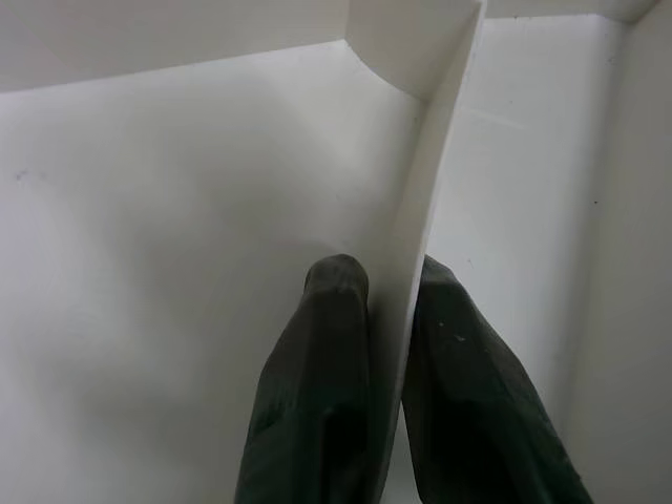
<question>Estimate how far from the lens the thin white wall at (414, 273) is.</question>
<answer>8 centimeters</answer>
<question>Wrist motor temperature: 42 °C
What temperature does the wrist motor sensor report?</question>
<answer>The wrist motor is at 42 °C.</answer>
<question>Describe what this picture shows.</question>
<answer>Two dark gripper fingers straddle a thin white divider inside a white, box-like object.</answer>
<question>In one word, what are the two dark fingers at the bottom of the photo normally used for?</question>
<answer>Gripping</answer>
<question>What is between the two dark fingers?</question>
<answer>A thin white divider</answer>
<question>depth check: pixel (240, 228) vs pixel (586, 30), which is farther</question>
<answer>pixel (586, 30)</answer>
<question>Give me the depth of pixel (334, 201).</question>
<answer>12 centimeters</answer>
